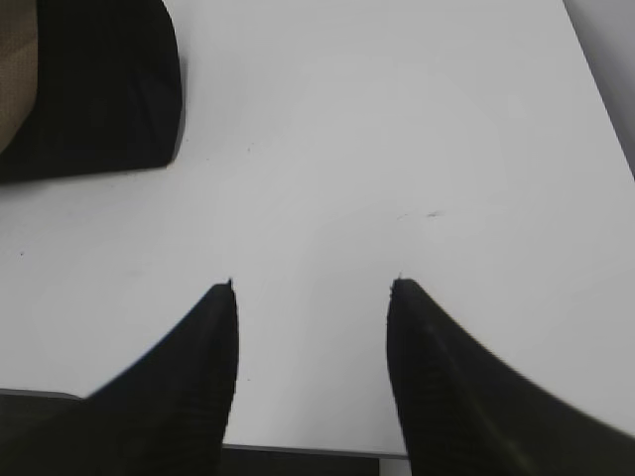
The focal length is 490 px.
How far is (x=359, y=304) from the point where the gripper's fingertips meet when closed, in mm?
248

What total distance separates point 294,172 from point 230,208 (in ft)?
0.210

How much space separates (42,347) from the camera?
343mm

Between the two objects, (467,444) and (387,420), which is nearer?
(467,444)

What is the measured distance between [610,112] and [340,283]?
38.7cm

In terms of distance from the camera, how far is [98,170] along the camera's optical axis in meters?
0.412

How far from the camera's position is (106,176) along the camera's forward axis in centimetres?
41.5

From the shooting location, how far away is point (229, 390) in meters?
0.110

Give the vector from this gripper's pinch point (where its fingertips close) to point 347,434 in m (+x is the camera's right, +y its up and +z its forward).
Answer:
(0.019, -0.115, 0.200)

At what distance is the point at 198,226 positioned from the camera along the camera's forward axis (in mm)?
393

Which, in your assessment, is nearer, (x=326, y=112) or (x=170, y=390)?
(x=170, y=390)

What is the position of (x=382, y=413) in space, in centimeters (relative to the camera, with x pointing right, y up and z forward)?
(4.2, -13.0, 32.8)

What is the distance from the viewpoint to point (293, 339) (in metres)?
0.350

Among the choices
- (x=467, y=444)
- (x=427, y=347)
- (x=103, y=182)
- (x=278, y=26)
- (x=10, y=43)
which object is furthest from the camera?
(x=278, y=26)

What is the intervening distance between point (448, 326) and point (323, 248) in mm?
291

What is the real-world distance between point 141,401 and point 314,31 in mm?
491

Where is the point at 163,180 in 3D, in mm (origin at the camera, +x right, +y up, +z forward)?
(-133, 33, 414)

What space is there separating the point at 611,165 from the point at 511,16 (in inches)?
7.86

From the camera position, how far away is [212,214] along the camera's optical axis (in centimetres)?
39.8

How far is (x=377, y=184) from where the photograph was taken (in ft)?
1.370

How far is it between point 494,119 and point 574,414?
1.398ft

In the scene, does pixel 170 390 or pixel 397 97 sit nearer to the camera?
pixel 170 390

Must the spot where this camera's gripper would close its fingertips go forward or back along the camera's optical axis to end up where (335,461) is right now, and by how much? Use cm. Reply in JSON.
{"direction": "forward", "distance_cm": 19.4}

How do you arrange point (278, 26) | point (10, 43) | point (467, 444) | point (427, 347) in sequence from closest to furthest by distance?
1. point (467, 444)
2. point (427, 347)
3. point (10, 43)
4. point (278, 26)

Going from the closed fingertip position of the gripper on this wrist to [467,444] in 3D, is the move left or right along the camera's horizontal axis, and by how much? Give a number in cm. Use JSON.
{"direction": "right", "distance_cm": 2.2}

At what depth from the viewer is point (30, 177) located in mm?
404

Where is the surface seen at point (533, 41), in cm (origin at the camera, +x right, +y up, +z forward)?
(22.2, 18.6, 51.1)
